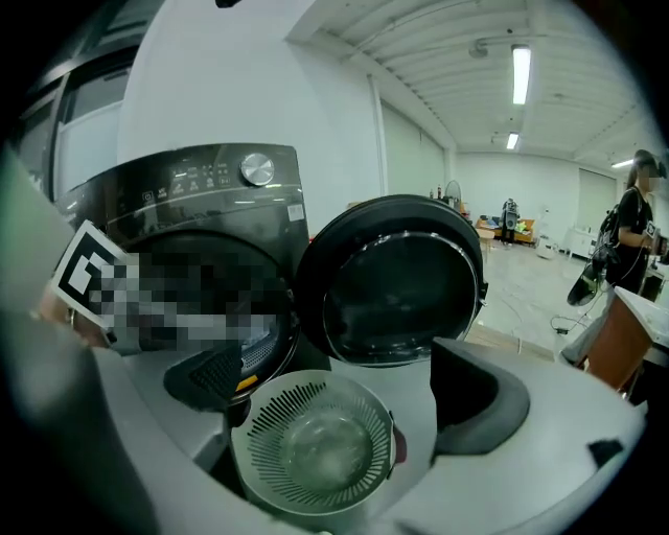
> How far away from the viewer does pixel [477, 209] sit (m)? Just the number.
3.697
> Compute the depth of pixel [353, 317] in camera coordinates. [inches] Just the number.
12.7
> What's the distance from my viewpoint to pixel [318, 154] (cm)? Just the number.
115.8
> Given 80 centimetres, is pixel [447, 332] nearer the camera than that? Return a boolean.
True
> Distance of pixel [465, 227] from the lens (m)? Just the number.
0.254
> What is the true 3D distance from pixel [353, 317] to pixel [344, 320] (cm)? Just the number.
2.1
